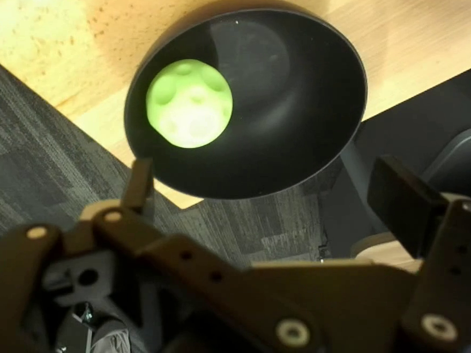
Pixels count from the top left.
Query: Set the gripper width for the dimpled green ball at pixel 189,104: how wide is it (mm)?
Result: 61 mm
